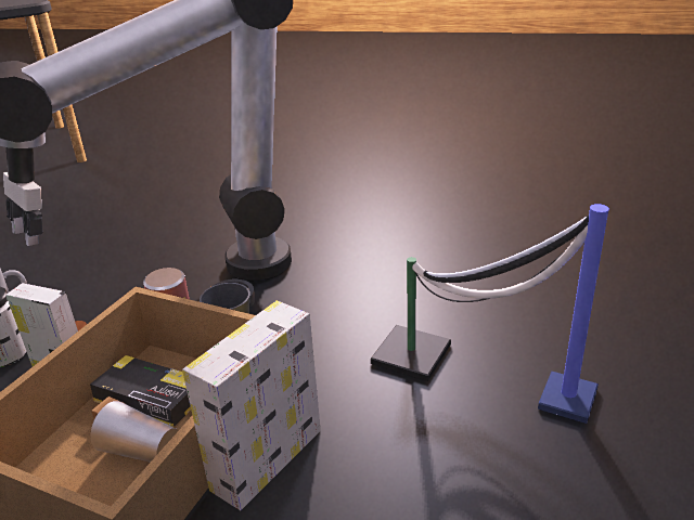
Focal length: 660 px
Give the depth of the box at pixel <144, 389> relative to the camera. Use feet. Return JSON.
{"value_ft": 3.5}
In three-dimensional space, how far apart are point <11, 148> and the box at pixel <144, 389>? Use feet. Return JSON.
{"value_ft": 1.6}
Estimate how far point <445, 74> lies from the cup at pixel <129, 432> in the physical scene. Use feet. Return JSON.
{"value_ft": 6.9}
Tell me the distance from the viewpoint to point <167, 210>. Use feet. Return JSON.
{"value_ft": 5.6}
Which sits further from the lens, point <71, 493> or the cup at pixel <129, 432>? Return JSON.
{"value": "cup at pixel <129, 432>"}
Let me know how far beyond point <11, 148> point <445, 74> sits along the viewing direction. Use feet. Return JSON.
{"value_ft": 5.0}
Is point <419, 325> nearer the camera than point <449, 256>, or is it the reverse? Return JSON.
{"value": "point <419, 325>"}
Tell me how far into the scene point <85, 261> sits, measured from the camera. Use feet. Return JSON.
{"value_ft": 4.9}
